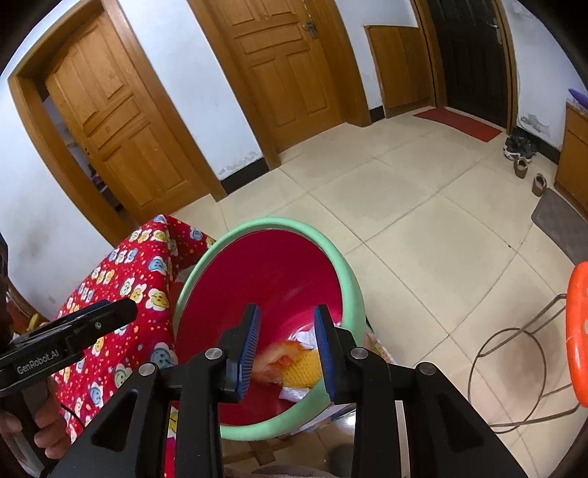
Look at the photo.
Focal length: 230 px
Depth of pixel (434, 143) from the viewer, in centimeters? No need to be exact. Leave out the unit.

119

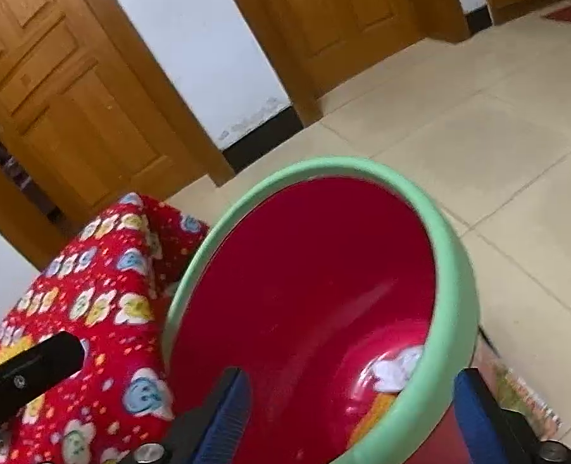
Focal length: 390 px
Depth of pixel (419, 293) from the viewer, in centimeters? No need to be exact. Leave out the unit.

36

